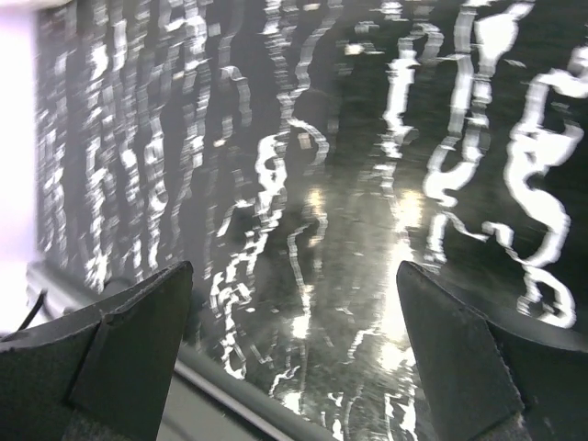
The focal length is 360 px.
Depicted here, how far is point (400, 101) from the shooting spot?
0.675 ft

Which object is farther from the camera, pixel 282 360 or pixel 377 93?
pixel 282 360

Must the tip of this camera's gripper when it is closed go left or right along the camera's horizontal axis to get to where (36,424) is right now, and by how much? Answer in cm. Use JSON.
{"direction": "left", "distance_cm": 4.5}

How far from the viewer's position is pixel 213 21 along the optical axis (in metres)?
0.30

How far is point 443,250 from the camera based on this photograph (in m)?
0.20

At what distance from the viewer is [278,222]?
0.27m

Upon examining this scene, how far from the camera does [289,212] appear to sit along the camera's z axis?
261mm

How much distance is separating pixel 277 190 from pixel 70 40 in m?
0.44

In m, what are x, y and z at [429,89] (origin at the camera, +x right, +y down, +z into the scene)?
(0.072, -0.074, 0.195)

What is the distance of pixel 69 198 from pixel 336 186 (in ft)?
1.49

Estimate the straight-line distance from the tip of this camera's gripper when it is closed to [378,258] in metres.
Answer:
0.09

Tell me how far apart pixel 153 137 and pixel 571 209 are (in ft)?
1.16

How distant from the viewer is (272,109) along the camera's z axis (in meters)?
0.27

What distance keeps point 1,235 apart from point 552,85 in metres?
0.78

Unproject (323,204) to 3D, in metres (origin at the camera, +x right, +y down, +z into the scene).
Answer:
(0.017, -0.013, 0.242)

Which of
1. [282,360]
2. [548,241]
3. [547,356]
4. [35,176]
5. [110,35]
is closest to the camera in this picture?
[547,356]

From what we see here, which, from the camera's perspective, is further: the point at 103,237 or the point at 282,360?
the point at 103,237

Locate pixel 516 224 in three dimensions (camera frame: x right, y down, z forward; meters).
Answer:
(0.106, 0.000, 0.173)

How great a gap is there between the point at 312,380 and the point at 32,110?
64.4 cm

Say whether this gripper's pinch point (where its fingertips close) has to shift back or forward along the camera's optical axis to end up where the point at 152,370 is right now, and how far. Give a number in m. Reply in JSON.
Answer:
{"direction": "back", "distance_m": 0.040}

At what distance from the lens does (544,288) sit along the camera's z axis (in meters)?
0.17

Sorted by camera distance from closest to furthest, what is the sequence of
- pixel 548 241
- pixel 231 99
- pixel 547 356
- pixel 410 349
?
1. pixel 547 356
2. pixel 548 241
3. pixel 410 349
4. pixel 231 99

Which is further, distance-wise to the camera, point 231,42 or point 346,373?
point 231,42

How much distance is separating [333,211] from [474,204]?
0.282 ft

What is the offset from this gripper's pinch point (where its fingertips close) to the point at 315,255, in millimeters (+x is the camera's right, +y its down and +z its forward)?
(14, 2, 99)

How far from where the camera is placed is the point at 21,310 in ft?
2.20

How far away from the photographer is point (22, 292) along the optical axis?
0.67m
